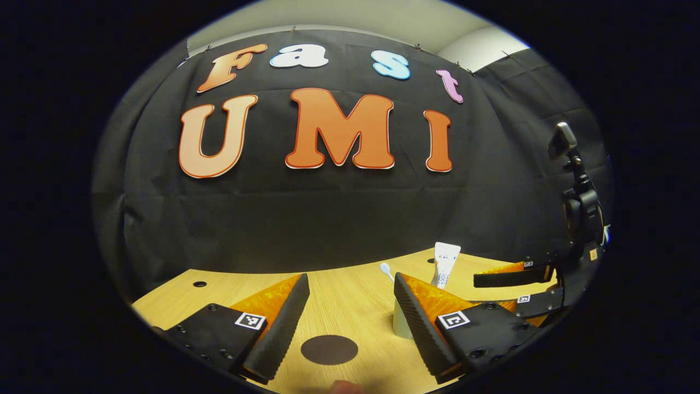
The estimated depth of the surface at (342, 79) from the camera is 51.6 centimetres.
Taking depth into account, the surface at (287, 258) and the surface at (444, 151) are 81.4 centimetres apart.
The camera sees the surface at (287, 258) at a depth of 54.3 centimetres.
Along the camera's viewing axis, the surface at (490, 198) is 74.7 centimetres out.
